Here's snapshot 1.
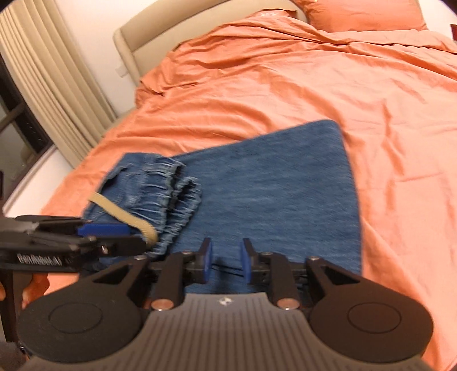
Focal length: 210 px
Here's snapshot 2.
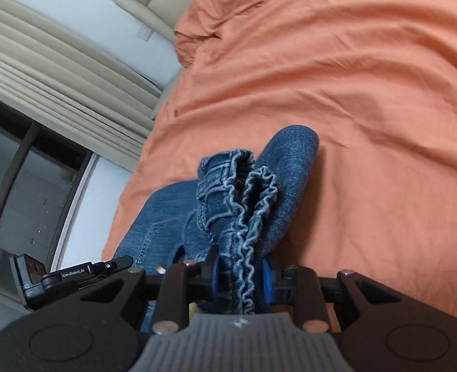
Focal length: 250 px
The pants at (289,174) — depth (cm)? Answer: 16 centimeters.
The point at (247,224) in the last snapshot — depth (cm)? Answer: 14 centimeters.
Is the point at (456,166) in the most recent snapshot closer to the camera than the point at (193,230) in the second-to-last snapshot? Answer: Yep.
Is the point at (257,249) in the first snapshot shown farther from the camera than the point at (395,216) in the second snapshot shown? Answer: Yep.
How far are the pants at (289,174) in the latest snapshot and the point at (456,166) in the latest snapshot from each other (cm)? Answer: 11 centimeters.
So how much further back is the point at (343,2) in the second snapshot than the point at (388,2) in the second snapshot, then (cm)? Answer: 7 centimeters.
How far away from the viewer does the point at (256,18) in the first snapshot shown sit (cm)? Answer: 70 centimeters.
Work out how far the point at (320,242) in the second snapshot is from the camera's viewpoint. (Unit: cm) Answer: 18 centimeters.
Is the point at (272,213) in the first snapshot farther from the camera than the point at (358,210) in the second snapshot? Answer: Yep.
